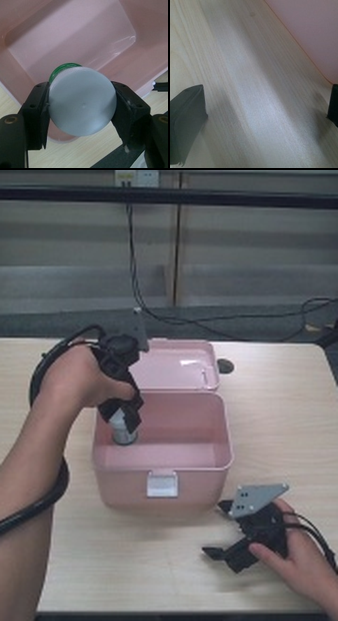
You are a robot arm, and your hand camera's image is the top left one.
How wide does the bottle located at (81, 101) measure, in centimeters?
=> 4.0 cm
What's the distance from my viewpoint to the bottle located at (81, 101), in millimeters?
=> 89 mm
